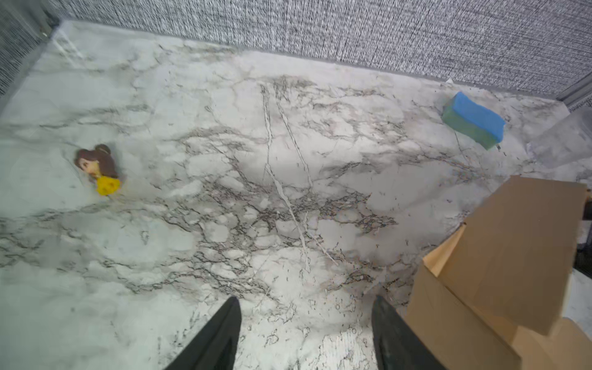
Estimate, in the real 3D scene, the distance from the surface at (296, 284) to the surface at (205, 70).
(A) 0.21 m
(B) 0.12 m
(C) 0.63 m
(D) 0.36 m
(D) 0.36 m
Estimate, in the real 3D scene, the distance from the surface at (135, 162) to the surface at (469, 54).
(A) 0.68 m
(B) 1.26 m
(A) 0.68 m
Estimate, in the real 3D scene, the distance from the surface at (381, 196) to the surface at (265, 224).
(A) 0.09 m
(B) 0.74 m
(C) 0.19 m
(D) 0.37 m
(C) 0.19 m
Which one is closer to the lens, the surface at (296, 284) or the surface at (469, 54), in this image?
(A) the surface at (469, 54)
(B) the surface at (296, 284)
(B) the surface at (296, 284)
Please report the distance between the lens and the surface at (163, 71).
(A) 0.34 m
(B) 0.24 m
(A) 0.34 m
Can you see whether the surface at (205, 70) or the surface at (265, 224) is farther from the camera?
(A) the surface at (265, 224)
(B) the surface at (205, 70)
(B) the surface at (205, 70)
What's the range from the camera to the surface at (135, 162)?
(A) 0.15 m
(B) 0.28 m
(B) 0.28 m
